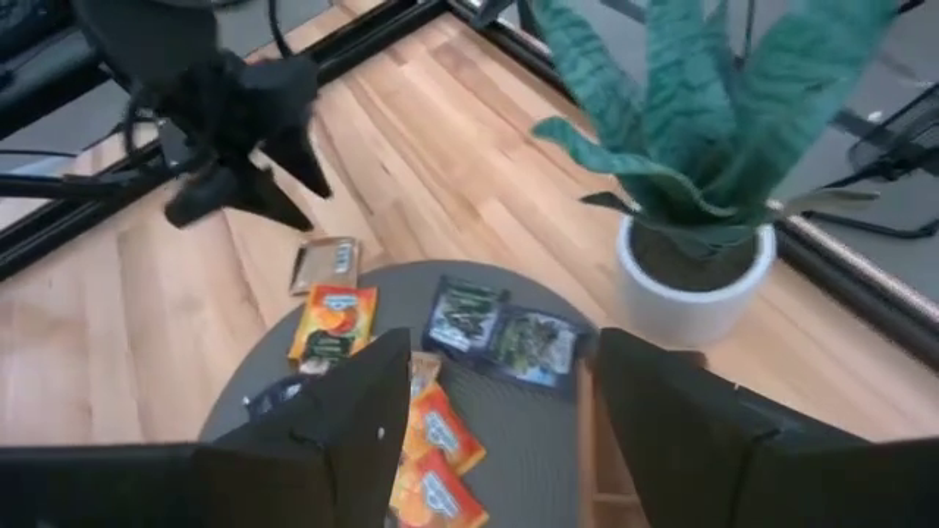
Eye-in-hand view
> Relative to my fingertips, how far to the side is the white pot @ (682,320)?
Right by 5.2 inches
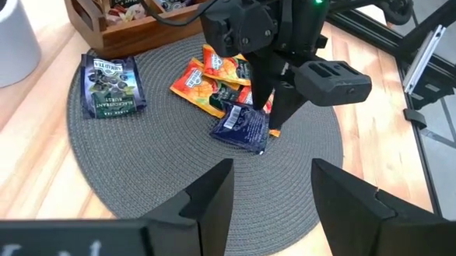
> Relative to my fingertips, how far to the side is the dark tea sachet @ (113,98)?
Left by 6.5 inches
